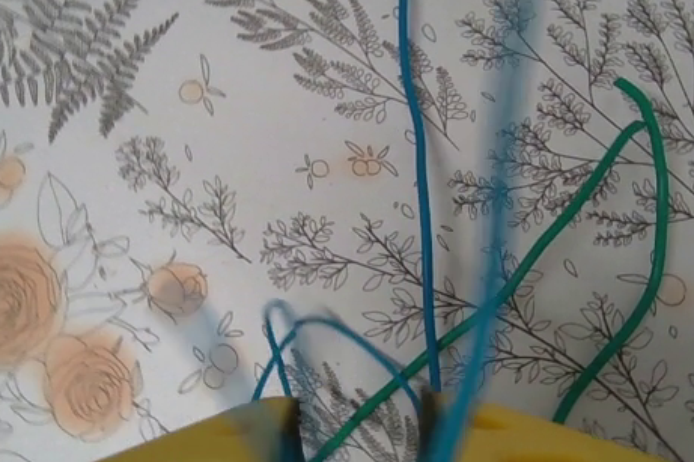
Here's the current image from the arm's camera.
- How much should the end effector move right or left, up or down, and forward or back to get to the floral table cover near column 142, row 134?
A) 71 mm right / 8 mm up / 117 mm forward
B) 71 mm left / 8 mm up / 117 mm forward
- B)
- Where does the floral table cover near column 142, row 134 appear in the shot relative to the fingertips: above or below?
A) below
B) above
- B)
